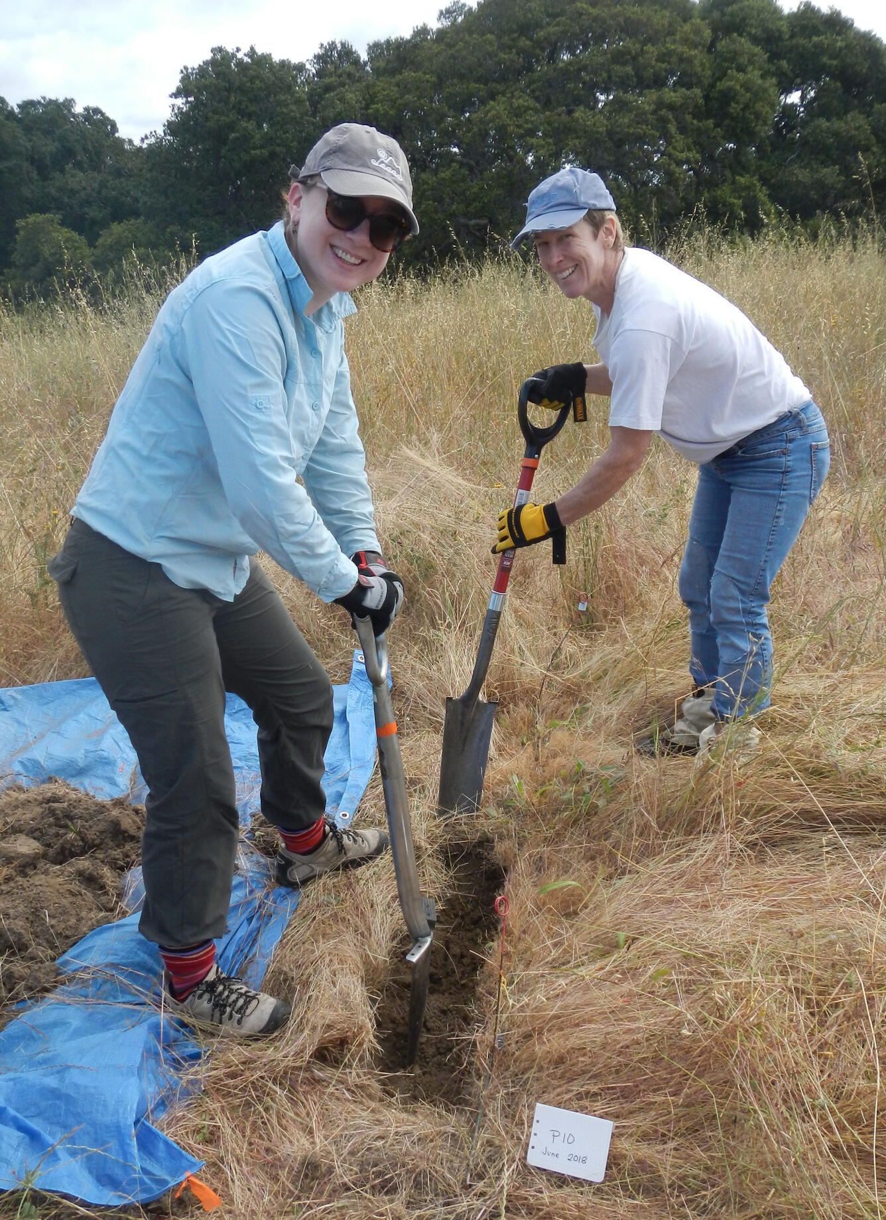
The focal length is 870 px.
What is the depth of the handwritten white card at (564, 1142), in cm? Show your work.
Edge pixels: (530, 1132), (608, 1151)
Actual span ≈ 16.2 cm
Span in pixels = √((608 − 530)² + (1151 − 1132)²) = 80 px
Depth = focal length × actual span / span in pixels = 870 × 16.2 / 80 = 176.2 cm
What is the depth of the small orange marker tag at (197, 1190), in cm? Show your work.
Edge pixels: (183, 1179), (219, 1206)
Actual span ≈ 8.8 cm
Span in pixels = √((219 − 183)² + (1206 − 1179)²) = 45 px
Depth = focal length × actual span / span in pixels = 870 × 8.8 / 45 = 170.1 cm
